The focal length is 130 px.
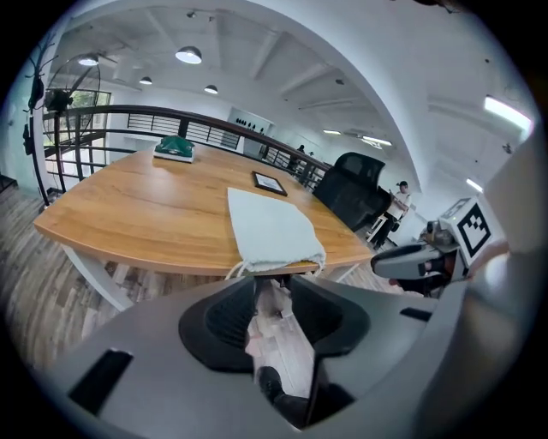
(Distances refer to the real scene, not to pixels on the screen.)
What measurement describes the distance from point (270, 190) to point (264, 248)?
1.195ft

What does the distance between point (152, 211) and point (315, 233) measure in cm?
42.6

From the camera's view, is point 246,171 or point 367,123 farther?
point 367,123

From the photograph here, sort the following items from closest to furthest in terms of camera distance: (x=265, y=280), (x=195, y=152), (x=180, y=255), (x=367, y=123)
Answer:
(x=180, y=255)
(x=195, y=152)
(x=265, y=280)
(x=367, y=123)

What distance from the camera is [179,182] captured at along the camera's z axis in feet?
1.06

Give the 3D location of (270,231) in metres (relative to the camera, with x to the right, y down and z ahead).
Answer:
(-0.003, 0.035, 0.274)

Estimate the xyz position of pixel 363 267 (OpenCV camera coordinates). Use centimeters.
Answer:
(156.9, 88.4, 185.8)

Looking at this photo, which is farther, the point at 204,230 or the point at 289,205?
the point at 289,205

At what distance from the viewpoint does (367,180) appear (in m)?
0.57

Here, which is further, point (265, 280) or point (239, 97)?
point (239, 97)

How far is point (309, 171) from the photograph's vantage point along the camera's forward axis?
1393 millimetres

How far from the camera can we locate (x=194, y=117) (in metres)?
0.80

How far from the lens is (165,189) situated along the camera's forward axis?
0.27m

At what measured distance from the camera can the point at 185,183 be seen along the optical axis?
33.2cm

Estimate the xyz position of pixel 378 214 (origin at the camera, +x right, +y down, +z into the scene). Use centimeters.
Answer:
(52.0, -0.3, 52.4)

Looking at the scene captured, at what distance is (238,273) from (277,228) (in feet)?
0.47

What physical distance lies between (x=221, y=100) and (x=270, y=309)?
24.166 ft

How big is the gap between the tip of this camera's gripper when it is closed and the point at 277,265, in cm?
10.7

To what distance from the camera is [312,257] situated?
266 millimetres

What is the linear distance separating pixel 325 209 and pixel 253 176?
0.43 metres

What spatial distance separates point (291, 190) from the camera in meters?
0.70

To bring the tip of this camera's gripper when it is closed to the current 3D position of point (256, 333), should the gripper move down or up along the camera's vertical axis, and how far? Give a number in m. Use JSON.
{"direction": "down", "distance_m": 0.693}

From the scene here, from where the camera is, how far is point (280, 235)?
276mm

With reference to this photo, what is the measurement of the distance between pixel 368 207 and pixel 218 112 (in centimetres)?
716.7

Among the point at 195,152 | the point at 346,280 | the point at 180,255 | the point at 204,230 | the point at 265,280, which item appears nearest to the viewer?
the point at 180,255

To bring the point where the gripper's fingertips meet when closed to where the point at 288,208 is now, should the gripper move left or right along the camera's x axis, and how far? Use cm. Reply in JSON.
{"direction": "right", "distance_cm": 5.2}

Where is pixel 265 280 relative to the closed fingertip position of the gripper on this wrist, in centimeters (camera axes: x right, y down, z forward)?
(-5.7, 49.6, 90.8)
